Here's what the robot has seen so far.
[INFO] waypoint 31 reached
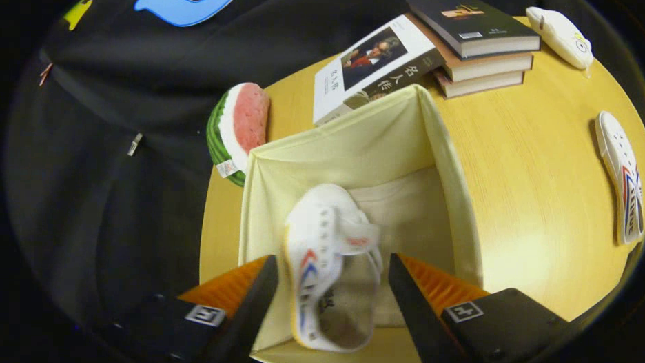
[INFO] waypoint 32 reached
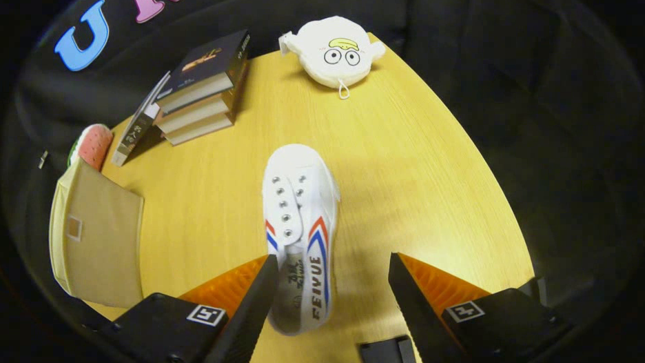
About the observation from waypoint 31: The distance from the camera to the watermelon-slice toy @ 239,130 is 0.451 m.
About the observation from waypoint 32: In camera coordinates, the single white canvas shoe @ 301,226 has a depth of 0.219 m.
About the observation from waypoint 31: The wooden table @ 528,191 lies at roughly 0.215 m from the camera.
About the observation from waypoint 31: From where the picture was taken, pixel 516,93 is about 0.259 m away.
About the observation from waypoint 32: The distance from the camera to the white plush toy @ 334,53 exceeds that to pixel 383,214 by 0.073 m.
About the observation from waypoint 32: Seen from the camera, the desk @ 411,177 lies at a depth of 0.274 m.
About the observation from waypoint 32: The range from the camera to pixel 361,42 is 0.337 m.
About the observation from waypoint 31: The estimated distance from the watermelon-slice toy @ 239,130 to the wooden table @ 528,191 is 0.539 m.
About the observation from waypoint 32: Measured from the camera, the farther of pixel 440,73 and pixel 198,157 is pixel 440,73.
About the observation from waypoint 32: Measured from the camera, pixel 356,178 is 0.292 m away.
